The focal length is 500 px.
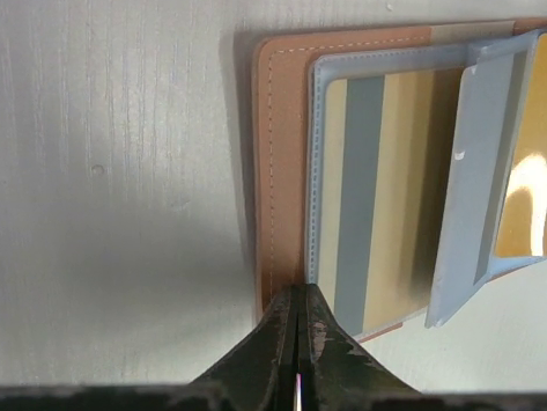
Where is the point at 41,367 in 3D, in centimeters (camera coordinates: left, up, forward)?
(5.4, -3.8, 11.8)

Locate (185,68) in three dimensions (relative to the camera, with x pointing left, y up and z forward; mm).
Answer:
(19, 30, 113)

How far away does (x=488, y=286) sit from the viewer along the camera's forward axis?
0.690ft

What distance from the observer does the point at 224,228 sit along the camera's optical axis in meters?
0.131

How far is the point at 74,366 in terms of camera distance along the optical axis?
0.122 meters

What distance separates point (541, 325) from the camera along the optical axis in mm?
252

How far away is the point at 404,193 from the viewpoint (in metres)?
0.151

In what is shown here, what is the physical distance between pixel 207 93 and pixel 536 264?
0.185m

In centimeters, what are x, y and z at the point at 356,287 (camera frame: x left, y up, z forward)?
(-2.6, -2.6, 15.4)

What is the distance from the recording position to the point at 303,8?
0.404ft

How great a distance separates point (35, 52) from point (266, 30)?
0.050 meters

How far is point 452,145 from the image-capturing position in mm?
147

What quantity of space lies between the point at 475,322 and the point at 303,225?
12.2 centimetres

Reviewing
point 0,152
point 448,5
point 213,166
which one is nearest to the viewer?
point 0,152

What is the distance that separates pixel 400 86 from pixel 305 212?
0.044 metres

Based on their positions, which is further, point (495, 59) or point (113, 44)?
point (495, 59)

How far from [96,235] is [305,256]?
0.056 m

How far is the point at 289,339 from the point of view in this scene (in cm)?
9.8

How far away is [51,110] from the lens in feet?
0.335

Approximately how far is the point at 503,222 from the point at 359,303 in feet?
0.211

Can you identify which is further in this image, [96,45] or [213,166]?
[213,166]

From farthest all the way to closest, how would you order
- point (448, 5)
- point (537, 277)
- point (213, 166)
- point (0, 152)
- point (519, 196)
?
point (537, 277) → point (519, 196) → point (448, 5) → point (213, 166) → point (0, 152)

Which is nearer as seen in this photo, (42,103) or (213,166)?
(42,103)
